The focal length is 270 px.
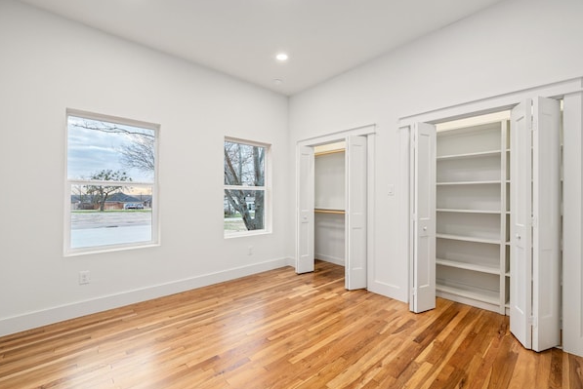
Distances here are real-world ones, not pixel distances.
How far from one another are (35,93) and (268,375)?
11.0 ft

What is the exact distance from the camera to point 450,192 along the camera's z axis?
3.59 metres

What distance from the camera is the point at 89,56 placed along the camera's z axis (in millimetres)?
2897

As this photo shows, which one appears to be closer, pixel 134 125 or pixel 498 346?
pixel 498 346

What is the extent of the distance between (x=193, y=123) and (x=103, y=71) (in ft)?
3.70

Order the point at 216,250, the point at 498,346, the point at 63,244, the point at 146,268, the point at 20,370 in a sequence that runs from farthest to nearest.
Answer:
the point at 216,250
the point at 146,268
the point at 63,244
the point at 498,346
the point at 20,370

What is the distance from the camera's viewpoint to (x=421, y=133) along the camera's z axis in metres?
3.03

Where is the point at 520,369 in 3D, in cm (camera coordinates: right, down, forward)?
(170, 130, 201)

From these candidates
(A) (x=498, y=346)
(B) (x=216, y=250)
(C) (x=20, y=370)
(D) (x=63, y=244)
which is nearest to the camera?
(C) (x=20, y=370)

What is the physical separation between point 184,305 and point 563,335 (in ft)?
11.8

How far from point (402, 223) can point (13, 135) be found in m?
4.17

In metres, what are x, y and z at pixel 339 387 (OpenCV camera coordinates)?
(0.32, 1.30, 1.80)

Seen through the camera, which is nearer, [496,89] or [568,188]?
[568,188]

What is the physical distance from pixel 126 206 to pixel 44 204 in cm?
77

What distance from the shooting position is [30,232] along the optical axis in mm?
2537

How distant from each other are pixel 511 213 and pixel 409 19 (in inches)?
87.4

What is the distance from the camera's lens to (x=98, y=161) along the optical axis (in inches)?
120

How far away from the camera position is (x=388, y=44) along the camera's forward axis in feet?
10.9

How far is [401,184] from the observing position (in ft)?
10.9

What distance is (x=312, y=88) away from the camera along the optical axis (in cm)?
452

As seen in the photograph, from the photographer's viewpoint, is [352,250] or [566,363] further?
[352,250]

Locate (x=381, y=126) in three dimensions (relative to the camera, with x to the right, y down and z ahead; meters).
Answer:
(1.18, -0.90, 3.57)

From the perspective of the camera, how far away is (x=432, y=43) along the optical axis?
310 centimetres
